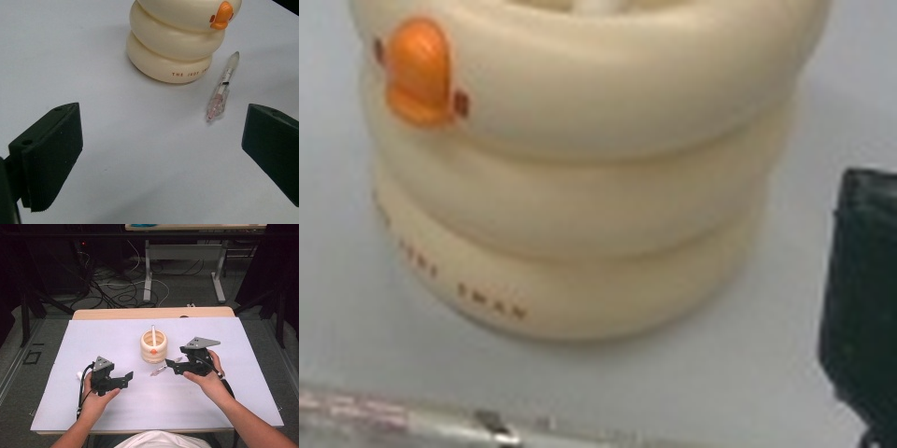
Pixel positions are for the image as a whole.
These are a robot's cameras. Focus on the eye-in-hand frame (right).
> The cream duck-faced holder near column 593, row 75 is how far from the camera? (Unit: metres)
0.176 m
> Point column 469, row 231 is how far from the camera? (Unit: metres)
0.215 m
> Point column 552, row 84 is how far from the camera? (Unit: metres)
0.177 m
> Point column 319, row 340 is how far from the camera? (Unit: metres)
0.243 m
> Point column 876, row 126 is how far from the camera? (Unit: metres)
0.309 m
